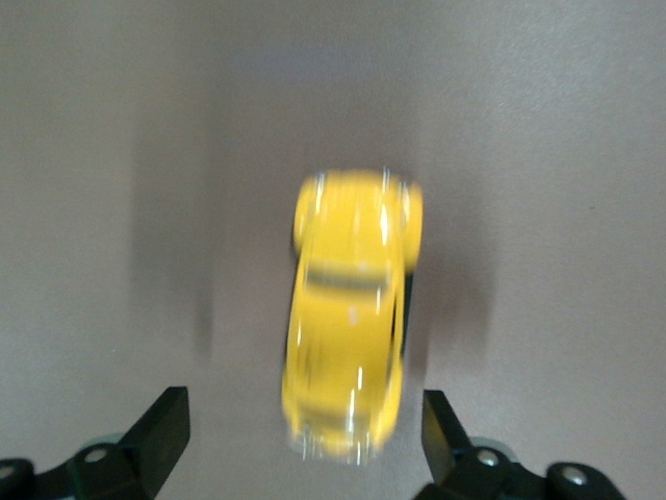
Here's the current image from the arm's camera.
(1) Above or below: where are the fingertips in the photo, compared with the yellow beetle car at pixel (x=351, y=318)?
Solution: below
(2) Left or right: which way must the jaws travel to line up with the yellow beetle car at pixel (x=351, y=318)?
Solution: right
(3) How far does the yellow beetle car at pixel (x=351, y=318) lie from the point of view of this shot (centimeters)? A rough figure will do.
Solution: about 13 cm
